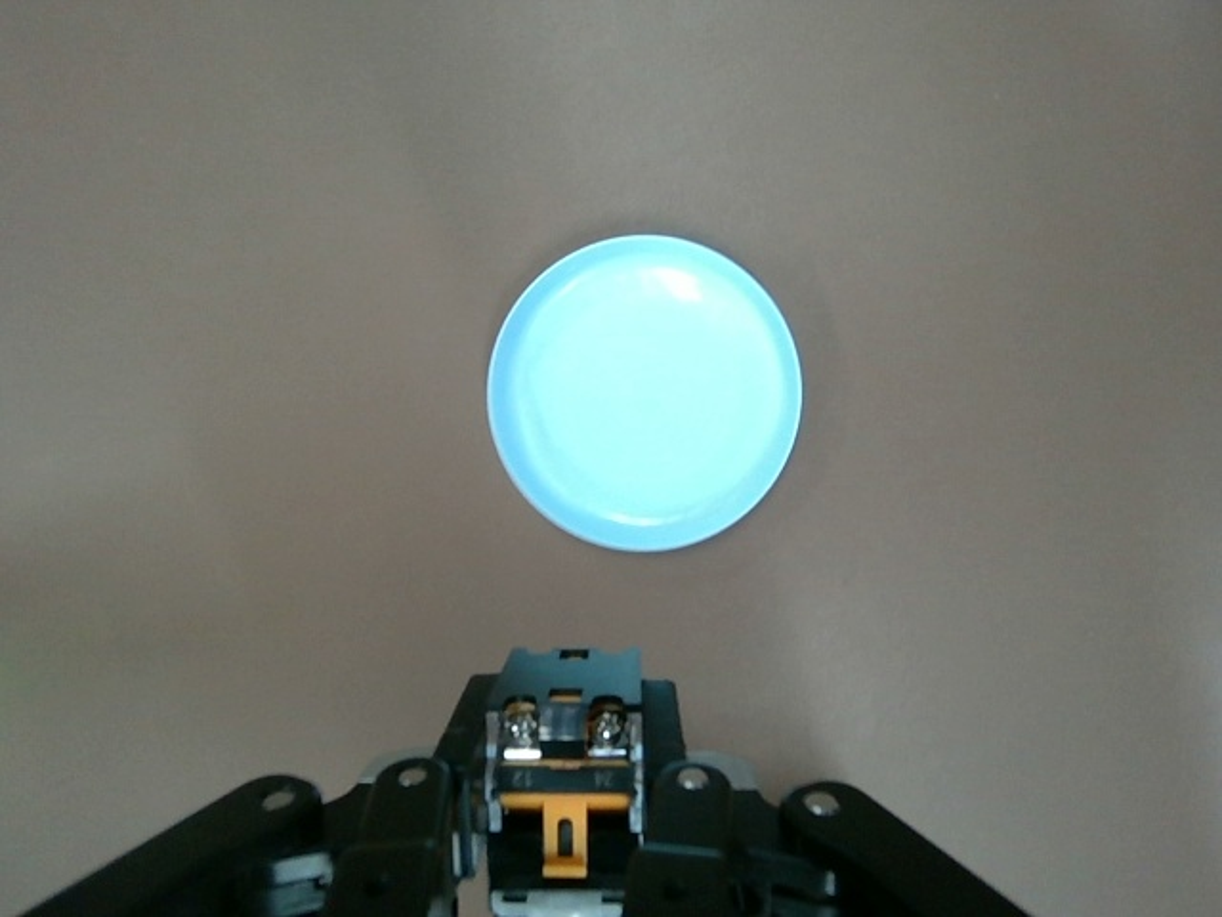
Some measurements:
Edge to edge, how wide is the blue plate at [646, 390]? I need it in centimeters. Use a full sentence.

The real-world width of the blue plate at [646, 390] is close to 18.6 centimeters.

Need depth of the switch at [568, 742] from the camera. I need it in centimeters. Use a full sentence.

The switch at [568, 742] has a depth from the camera of 13.9 centimeters.

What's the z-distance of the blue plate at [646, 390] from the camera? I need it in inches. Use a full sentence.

The blue plate at [646, 390] lies at roughly 17.8 inches from the camera.

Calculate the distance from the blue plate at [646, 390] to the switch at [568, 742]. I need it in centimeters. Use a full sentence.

The real-world distance between the blue plate at [646, 390] and the switch at [568, 742] is approximately 32.9 centimeters.

